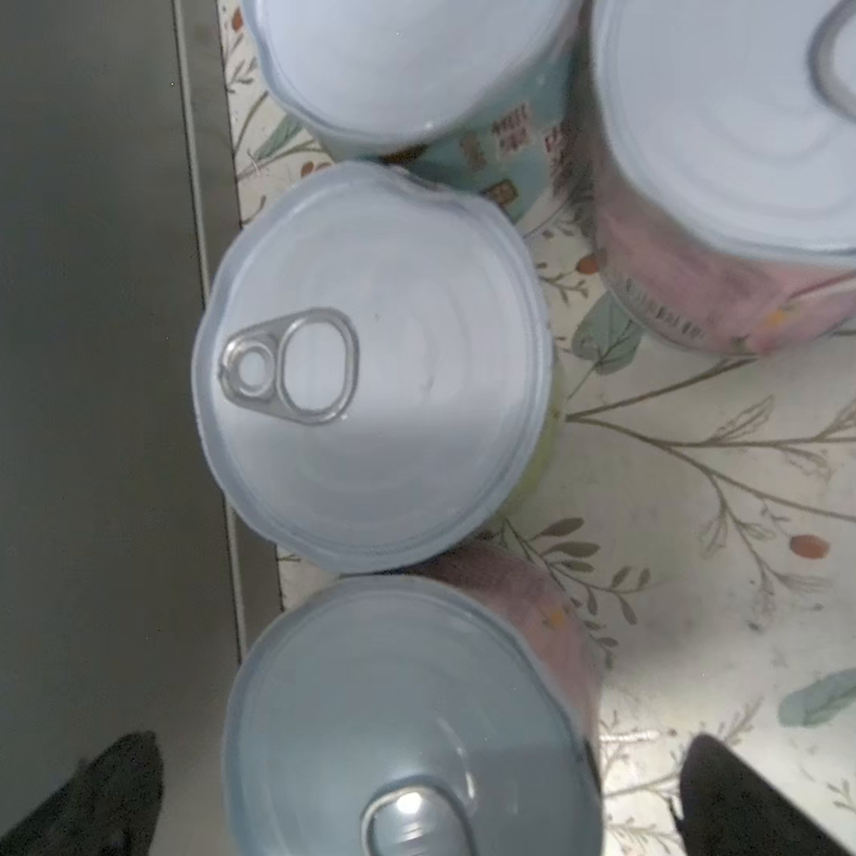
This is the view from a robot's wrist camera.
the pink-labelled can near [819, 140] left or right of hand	right
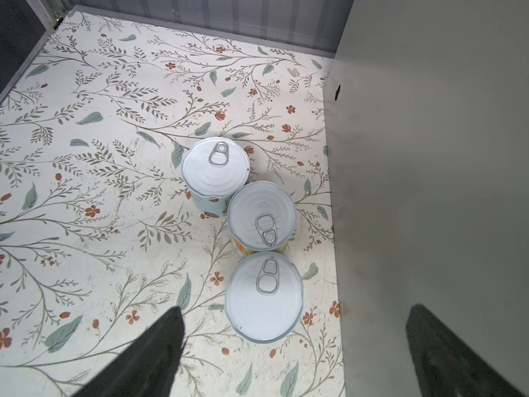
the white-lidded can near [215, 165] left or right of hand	left
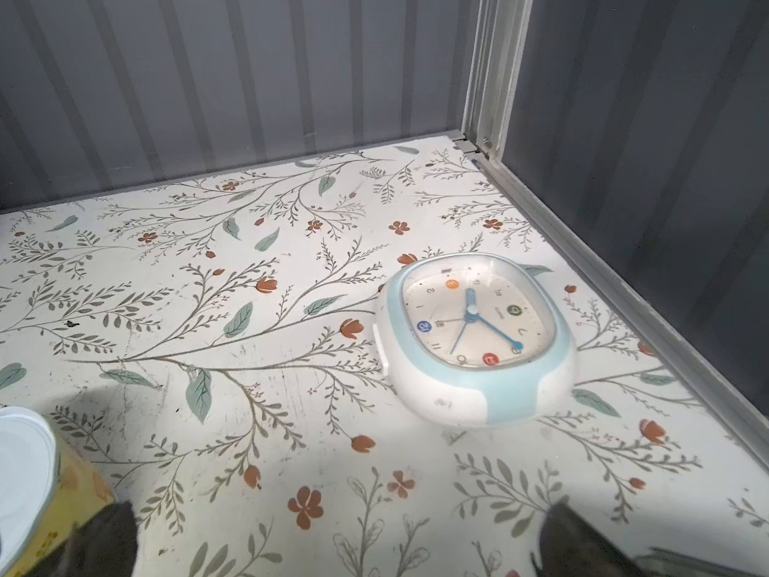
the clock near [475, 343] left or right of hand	right
